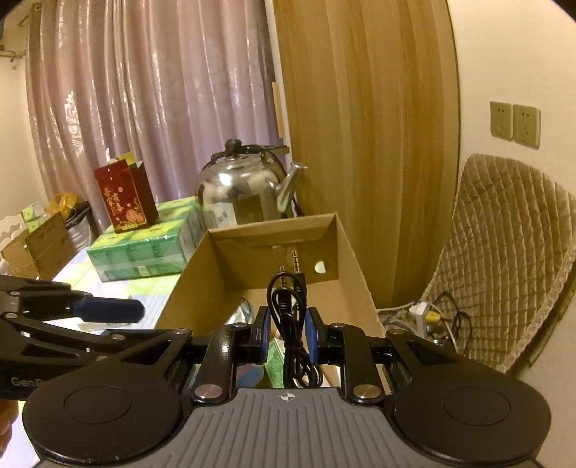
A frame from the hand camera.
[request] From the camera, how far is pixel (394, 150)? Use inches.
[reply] 25.4 inches
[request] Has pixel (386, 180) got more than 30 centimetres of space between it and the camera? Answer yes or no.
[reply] yes
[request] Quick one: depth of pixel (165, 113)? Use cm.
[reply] 126.6 centimetres
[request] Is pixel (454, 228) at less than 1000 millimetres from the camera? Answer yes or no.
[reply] yes
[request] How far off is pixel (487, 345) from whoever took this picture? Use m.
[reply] 0.469 metres
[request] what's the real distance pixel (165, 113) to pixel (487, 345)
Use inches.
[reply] 67.1 inches
